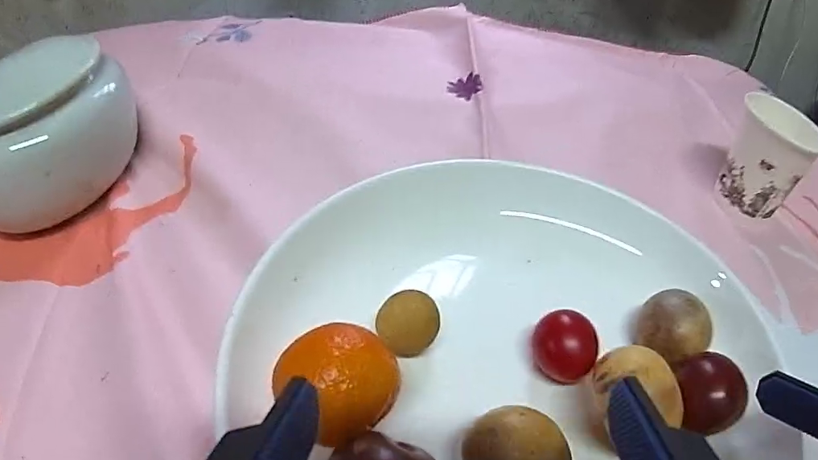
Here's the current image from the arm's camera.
Question: To get the cherry tomato near column 566, row 347 to the horizontal middle of the wrist-camera image, which way does it need to be moved sideways?
Answer: Left

Question: Check this for me: is the cherry tomato near column 566, row 347 wider than 1.7 centimeters? Answer yes or no.
Answer: Yes

Question: Left or right: which way does the white jar travel to reach the tan round fruit near column 517, row 459 in this shot?
Answer: Right

Question: To bring the white jar to the plate near column 503, row 245, should the robot move it toward the left or the right side of the image?
Answer: Right

Question: in terms of distance from the camera, is the tan round fruit near column 517, row 459 farther or closer than the plate near column 503, row 245?
Answer: Closer

Question: Regarding the picture, is the white jar down or up from the tan round fruit near column 517, row 459?
Answer: Up

